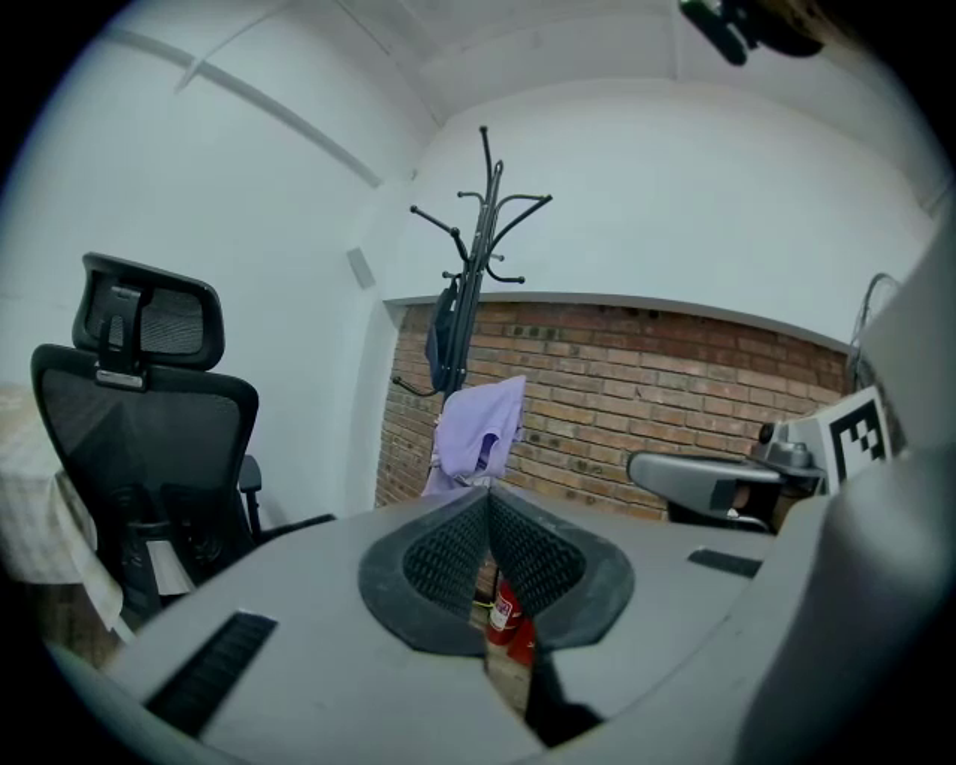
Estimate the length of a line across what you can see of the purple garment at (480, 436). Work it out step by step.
Real span ≈ 12.7 cm
Opposite edges: (436, 427), (511, 443)
Span in pixels = √((511 − 436)² + (443 − 427)²) = 77 px
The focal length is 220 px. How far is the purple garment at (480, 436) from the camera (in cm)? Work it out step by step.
Distance = focal length × real span ÷ span in pixels = 220 × 12.7 ÷ 77 = 36.3 cm
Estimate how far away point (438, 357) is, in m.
0.49
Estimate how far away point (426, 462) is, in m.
1.06
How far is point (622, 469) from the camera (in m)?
0.67
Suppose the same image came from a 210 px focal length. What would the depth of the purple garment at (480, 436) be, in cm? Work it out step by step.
Distance = focal length × real span ÷ span in pixels = 210 × 12.7 ÷ 77 = 34.6 cm
